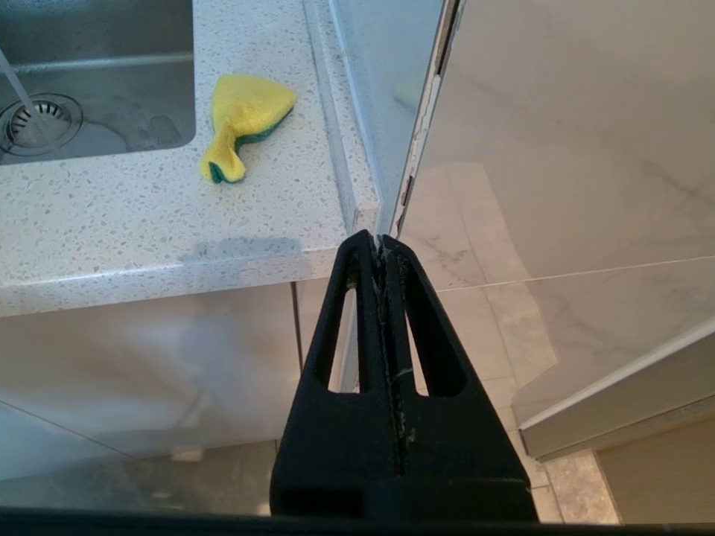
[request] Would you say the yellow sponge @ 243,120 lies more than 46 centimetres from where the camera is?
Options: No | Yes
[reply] No
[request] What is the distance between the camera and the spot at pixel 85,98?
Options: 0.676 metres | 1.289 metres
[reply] 0.676 metres
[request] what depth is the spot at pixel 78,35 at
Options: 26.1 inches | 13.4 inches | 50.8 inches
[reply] 26.1 inches
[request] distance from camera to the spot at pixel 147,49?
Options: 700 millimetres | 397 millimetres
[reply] 700 millimetres
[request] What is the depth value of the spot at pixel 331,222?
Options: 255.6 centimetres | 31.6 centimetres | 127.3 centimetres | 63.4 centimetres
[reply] 31.6 centimetres
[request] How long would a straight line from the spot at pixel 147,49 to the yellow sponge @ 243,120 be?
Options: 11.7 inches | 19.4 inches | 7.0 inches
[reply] 19.4 inches
